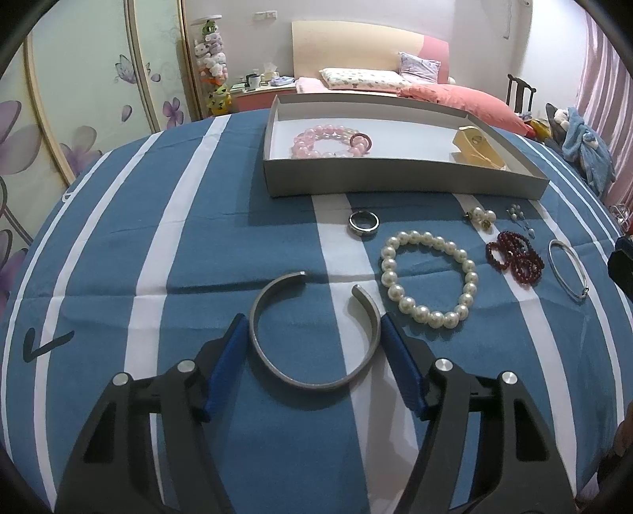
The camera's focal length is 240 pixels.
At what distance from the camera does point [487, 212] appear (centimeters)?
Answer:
16.8 centimeters.
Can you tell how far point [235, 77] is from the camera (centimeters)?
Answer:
156.6 centimeters.
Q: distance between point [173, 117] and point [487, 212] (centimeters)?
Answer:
182.9 centimeters.
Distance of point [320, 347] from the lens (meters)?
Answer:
0.116 meters.
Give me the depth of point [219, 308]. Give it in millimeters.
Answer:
129 millimeters.
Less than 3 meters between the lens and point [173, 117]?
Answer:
Yep.
